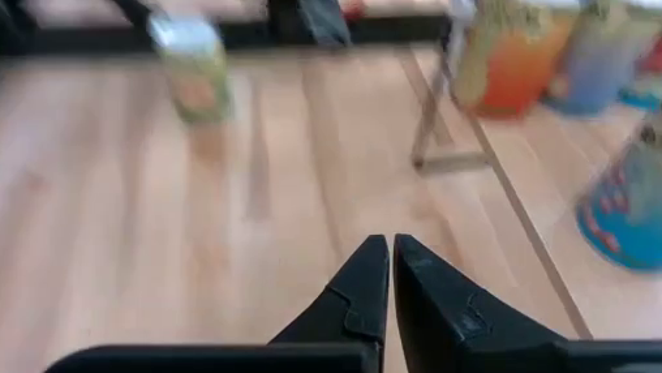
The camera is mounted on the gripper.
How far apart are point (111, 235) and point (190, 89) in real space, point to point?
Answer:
172 mm
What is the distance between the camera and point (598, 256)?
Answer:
246 mm
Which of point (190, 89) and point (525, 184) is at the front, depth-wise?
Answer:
Point (525, 184)
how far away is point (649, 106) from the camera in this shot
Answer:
323 mm
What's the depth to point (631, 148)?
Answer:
213 mm
